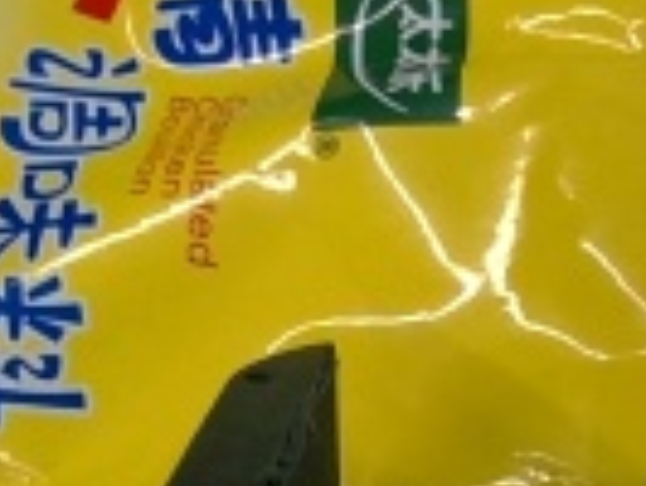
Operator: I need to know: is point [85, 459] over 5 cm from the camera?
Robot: yes
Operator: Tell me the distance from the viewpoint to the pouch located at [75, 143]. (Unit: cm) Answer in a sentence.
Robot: The pouch located at [75, 143] appears at a camera distance of 15.2 cm.
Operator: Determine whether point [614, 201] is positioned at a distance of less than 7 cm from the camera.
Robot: no
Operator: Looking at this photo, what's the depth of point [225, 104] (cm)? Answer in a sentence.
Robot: Point [225, 104] appears at a camera distance of 15.0 cm.
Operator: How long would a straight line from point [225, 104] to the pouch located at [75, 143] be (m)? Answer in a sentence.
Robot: distance from point [225, 104] to the pouch located at [75, 143] is roughly 0.021 m
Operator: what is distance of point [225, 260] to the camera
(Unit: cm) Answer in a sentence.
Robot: Point [225, 260] lies at roughly 13.4 cm from the camera.
